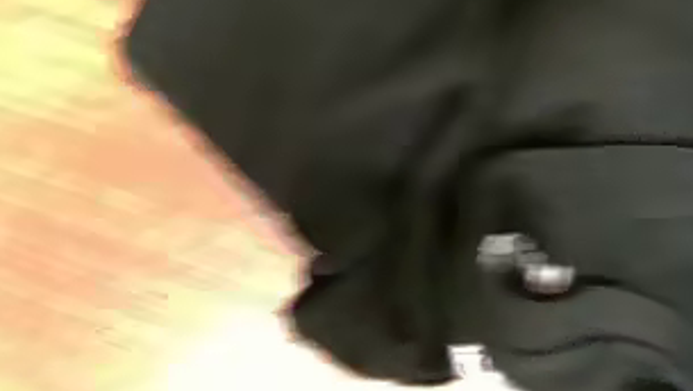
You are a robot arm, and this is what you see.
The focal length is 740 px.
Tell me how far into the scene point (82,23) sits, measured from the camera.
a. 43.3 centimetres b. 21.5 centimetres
b.
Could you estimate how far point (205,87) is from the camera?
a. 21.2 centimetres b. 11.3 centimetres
a.
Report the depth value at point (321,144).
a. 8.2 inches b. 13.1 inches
a.
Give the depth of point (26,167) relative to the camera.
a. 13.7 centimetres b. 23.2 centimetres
b.
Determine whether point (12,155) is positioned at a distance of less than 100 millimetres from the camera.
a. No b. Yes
a.
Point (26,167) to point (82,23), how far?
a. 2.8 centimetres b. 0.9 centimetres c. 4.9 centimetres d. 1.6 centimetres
c.
